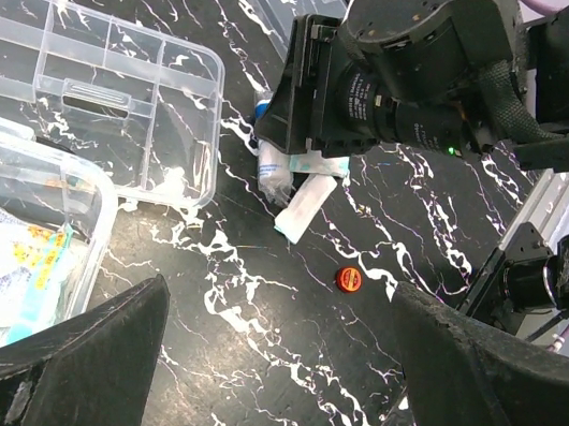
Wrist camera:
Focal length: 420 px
**Question:** How much left-right adjustment before the fingers are lined up with the small red cap?
Options: 67 millimetres left | 67 millimetres right
**Answer:** 67 millimetres right

**Question:** How far in the gripper's pointing direction does the small red cap lie beyond the fingertips?
Options: 73 millimetres | 157 millimetres
**Answer:** 157 millimetres

